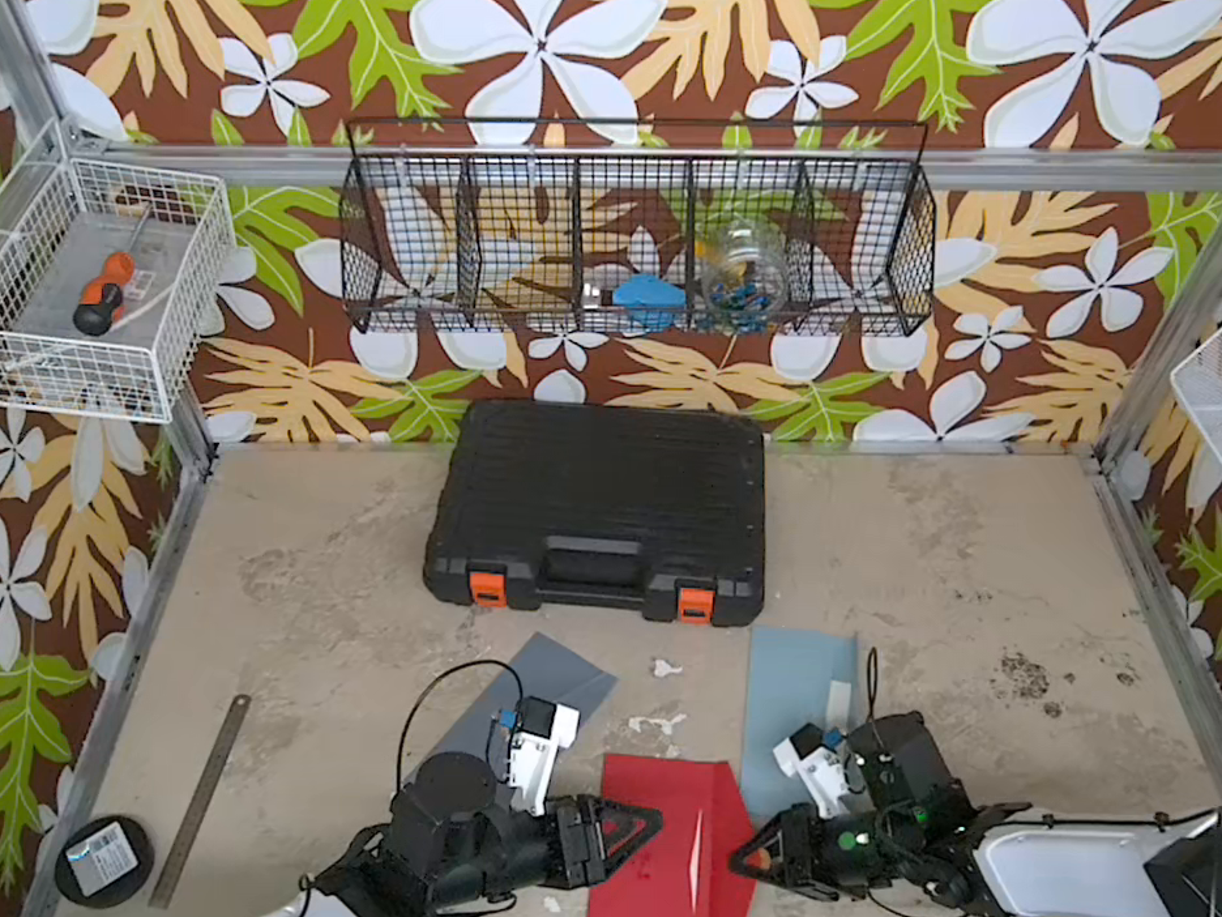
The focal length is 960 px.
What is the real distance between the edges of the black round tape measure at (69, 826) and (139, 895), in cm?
9.7
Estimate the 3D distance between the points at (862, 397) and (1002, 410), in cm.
19.0
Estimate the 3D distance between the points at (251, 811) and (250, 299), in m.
0.571
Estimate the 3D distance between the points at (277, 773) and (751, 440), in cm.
64.3
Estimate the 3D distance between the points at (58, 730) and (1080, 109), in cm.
118.6
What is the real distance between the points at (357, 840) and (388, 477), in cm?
60.7
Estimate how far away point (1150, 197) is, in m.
0.997
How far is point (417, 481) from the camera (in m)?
1.200
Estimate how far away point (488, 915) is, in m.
0.740
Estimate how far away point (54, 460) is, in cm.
96.1
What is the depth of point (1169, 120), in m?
0.938
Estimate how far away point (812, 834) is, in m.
0.805
